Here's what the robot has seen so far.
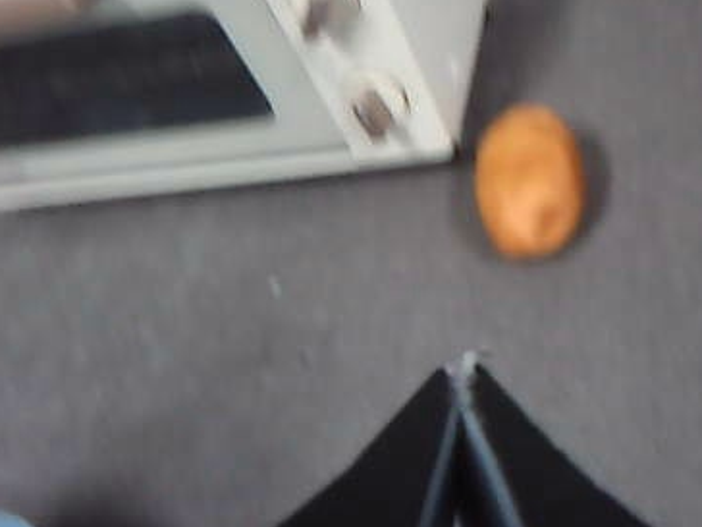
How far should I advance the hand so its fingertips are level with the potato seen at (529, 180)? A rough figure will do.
31 cm
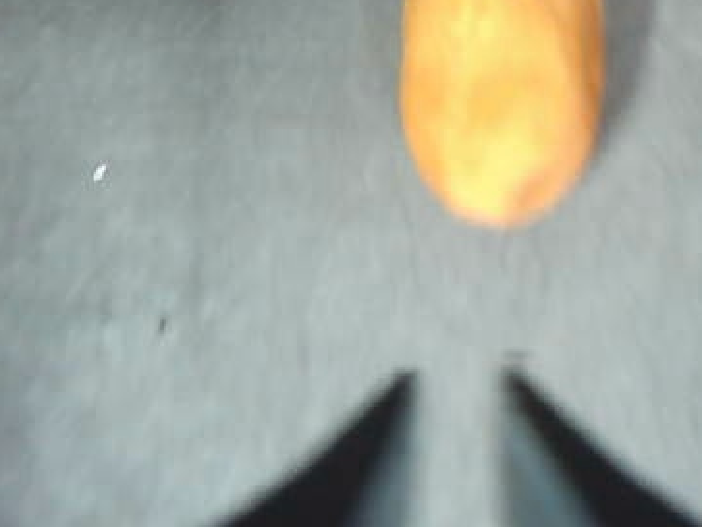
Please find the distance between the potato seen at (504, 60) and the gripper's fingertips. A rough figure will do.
12 cm
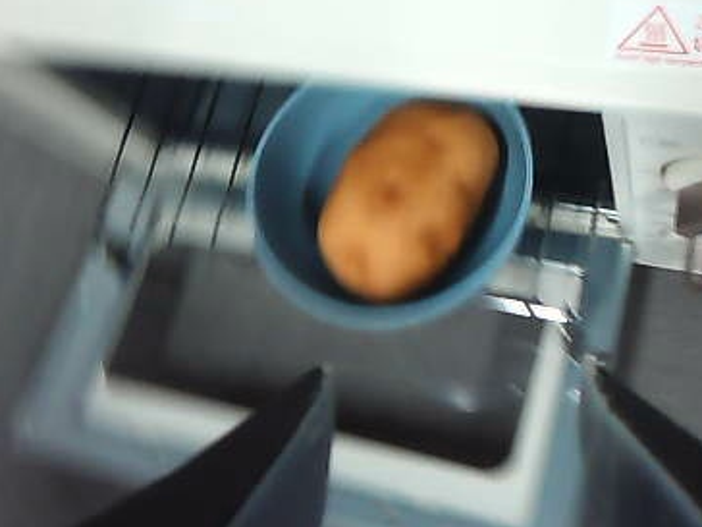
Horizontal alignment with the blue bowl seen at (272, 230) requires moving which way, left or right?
Left
